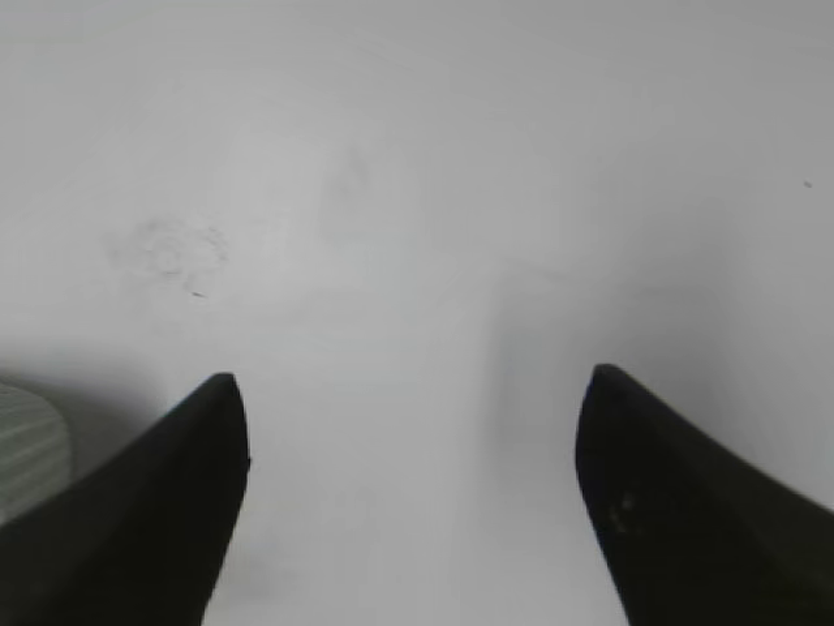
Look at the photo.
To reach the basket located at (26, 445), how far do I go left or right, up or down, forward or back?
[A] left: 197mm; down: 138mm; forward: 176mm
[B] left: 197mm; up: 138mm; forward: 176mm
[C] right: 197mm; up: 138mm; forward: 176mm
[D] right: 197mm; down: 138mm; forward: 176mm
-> A
